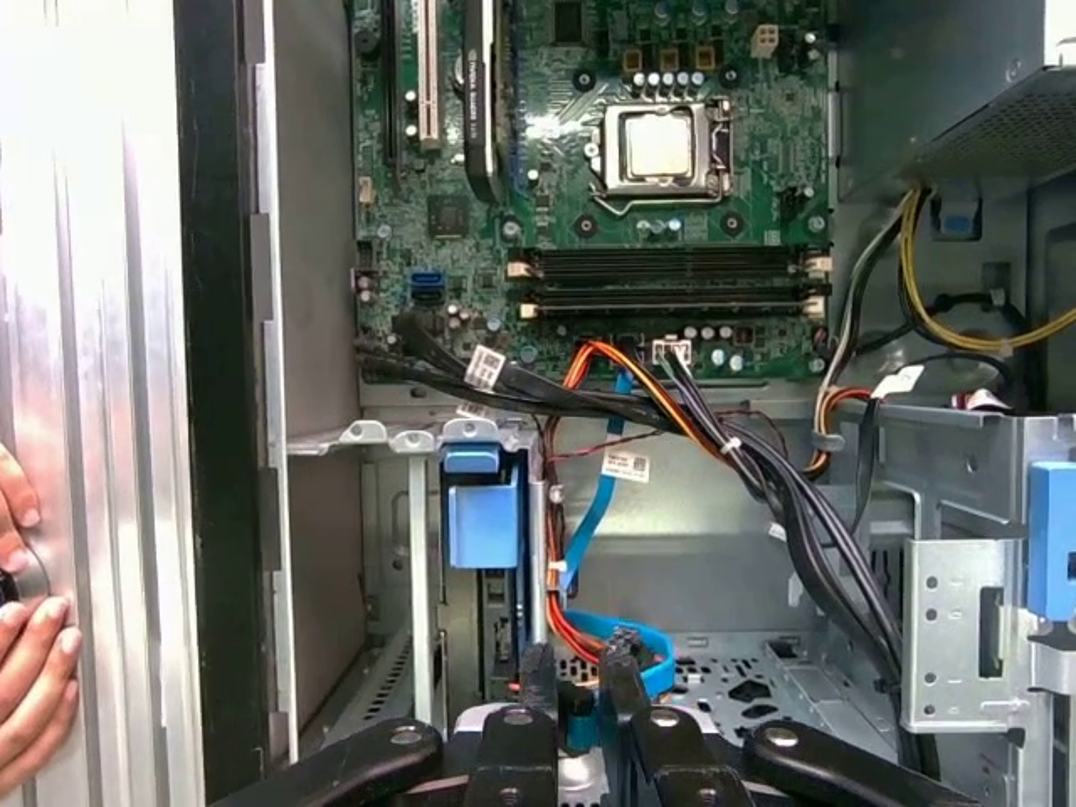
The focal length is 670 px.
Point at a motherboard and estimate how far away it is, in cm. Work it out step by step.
Location: (584, 168)
Opposite edges: (355, 190), (828, 190)
Apparent span = 828 - 355 = 473 px
Physical span ~ 24.3 cm
Distance = focal length * physical span / apparent span = 670 * 24.3 / 473 = 34.4 cm
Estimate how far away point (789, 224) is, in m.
0.340
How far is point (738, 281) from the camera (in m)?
0.340
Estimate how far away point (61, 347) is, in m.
0.373
